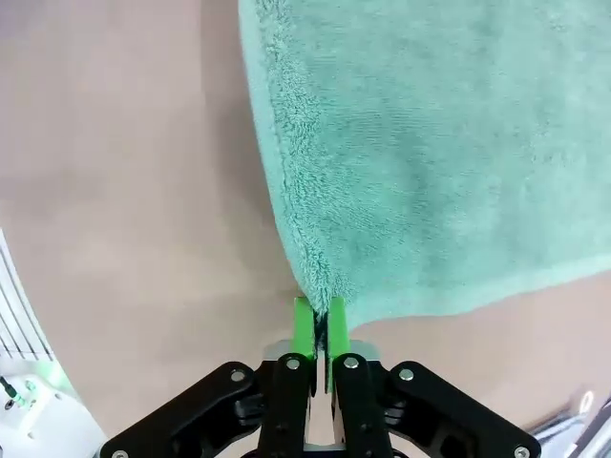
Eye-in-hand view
Looking through the camera, the cloth located at (429, 144) is about 0.139 m away.
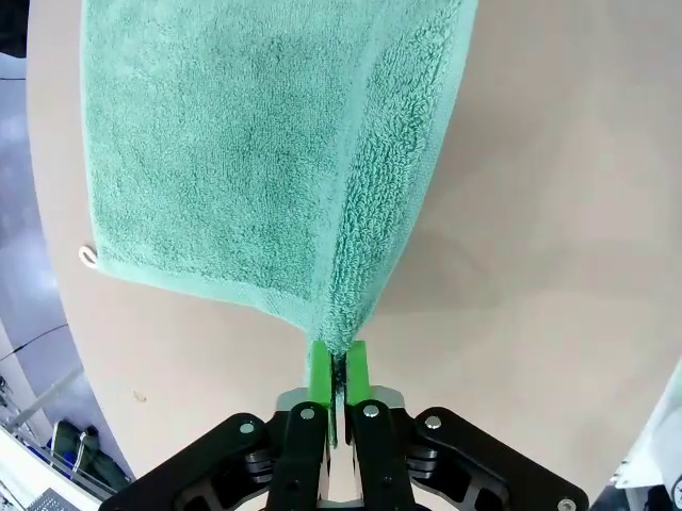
Looking through the camera, the green towel located at (244, 160) is about 0.237 m away.
